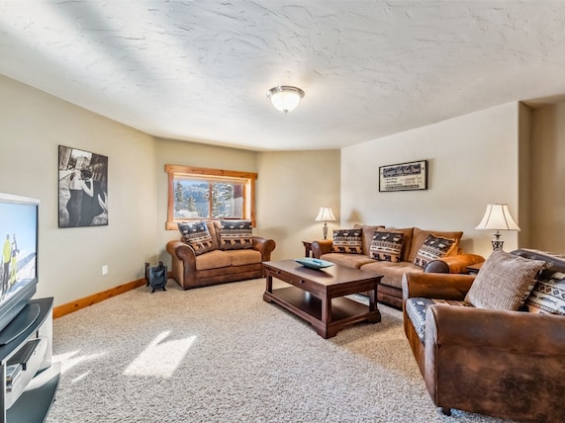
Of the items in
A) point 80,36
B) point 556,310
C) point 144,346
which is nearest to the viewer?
point 556,310

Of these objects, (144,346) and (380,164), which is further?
(380,164)

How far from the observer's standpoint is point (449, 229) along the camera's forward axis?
136 inches

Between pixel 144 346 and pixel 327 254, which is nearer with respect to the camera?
pixel 144 346

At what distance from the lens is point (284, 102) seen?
8.03 feet

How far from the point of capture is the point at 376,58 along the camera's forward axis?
2014 mm

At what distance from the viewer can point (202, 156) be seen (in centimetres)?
477

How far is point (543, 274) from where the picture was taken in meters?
1.63

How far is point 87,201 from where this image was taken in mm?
3133

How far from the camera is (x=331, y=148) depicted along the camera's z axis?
511cm

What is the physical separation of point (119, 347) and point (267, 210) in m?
3.49

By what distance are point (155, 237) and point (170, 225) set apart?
0.97ft

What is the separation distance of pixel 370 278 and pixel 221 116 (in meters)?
2.52

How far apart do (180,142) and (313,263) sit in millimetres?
3134

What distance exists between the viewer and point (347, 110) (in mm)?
3083

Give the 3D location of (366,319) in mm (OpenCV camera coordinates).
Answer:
(831, 1066, 2618)

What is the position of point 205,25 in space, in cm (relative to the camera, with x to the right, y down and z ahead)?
(-47, -115, 164)

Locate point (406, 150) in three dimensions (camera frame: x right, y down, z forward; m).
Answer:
(1.84, -0.91, 3.95)

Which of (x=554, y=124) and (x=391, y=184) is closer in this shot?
(x=554, y=124)

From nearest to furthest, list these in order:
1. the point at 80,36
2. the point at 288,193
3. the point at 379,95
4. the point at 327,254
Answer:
the point at 80,36, the point at 379,95, the point at 327,254, the point at 288,193

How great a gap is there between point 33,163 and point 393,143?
444 cm

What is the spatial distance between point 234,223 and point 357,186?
89.7 inches

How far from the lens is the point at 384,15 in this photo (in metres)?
1.56
